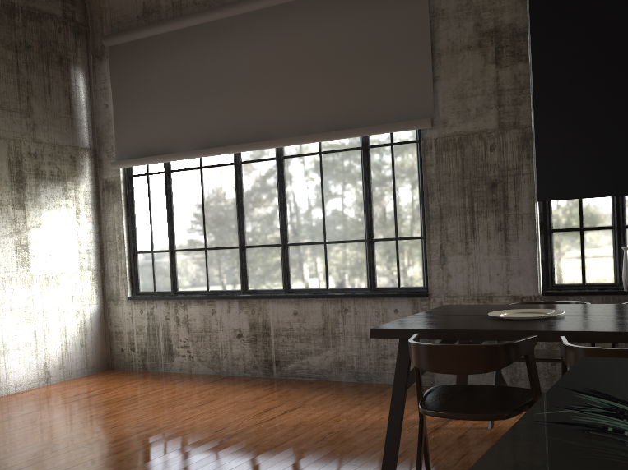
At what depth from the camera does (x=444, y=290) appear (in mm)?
7669

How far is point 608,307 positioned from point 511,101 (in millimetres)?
2620

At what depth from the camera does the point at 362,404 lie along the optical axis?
278 inches

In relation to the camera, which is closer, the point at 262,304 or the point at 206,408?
the point at 206,408

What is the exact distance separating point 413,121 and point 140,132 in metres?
3.85

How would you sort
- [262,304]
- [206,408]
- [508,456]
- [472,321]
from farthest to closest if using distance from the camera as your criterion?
[262,304] → [206,408] → [472,321] → [508,456]

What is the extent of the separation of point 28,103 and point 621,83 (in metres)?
6.74

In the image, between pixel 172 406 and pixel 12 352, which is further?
pixel 12 352

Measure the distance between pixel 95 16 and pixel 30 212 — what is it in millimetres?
2925

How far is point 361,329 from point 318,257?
1.00 meters

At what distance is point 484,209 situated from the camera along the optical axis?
7.45 meters

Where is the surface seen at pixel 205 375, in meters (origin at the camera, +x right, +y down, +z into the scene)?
(-1.37, 1.78, 9.09)

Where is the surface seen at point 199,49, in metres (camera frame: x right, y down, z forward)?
(-1.41, -2.28, 9.08)

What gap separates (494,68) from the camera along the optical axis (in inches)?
291

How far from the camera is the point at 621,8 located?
684 cm

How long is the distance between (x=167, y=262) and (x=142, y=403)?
2.42 meters

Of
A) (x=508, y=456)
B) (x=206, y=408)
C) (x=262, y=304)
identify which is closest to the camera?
(x=508, y=456)

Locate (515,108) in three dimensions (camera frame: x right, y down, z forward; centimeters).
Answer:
(199, -125, 729)

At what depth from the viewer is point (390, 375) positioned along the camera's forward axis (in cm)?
798

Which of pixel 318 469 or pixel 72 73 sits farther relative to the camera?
pixel 72 73

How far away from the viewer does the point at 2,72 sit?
8.75 m

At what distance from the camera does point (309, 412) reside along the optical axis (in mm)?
6826

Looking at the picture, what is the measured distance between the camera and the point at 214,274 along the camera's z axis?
30.3ft
